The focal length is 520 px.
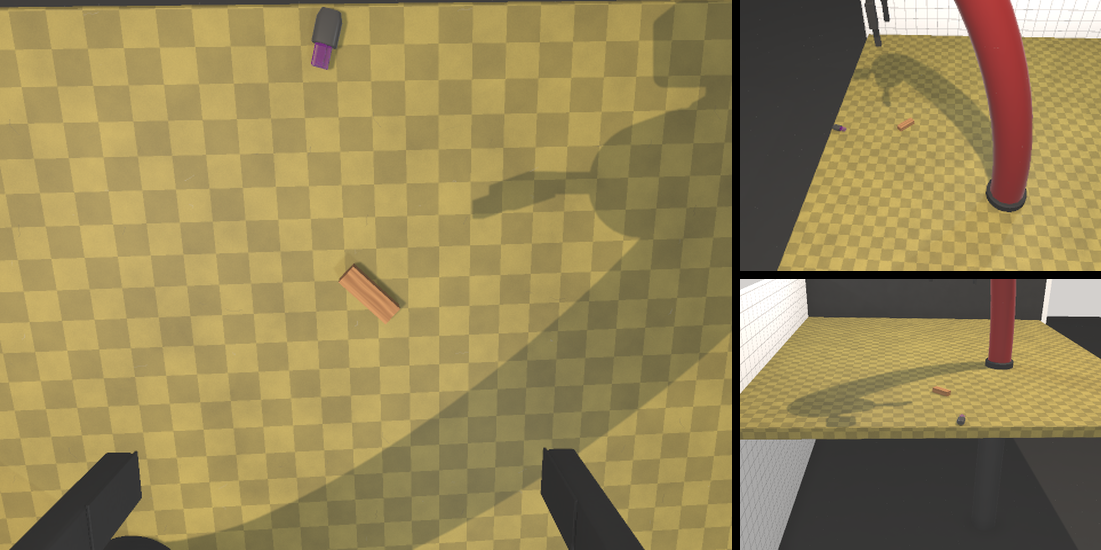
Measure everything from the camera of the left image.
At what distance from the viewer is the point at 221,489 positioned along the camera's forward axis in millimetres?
453

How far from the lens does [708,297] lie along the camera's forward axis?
0.42 m

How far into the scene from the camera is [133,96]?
14.97 inches

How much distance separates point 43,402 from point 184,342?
12.4 cm

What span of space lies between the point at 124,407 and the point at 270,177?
0.730ft

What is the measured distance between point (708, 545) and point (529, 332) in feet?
0.92

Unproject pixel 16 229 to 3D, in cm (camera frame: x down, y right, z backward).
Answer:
(-3.4, -25.9, -40.1)

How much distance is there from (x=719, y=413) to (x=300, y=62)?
1.480 ft

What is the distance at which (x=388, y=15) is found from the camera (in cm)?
36.9

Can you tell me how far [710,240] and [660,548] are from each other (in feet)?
0.94

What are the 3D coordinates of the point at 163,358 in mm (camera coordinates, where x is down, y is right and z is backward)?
(66, -161, -425)

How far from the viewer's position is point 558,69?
37.7cm

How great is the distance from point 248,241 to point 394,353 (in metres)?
0.15

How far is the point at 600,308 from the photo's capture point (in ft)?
1.37

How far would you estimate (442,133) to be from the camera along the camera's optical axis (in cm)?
38.7

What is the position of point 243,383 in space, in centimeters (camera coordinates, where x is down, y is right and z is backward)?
(8.8, -9.9, -43.1)

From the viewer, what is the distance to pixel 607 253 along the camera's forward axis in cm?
40.8

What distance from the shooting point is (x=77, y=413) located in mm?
435
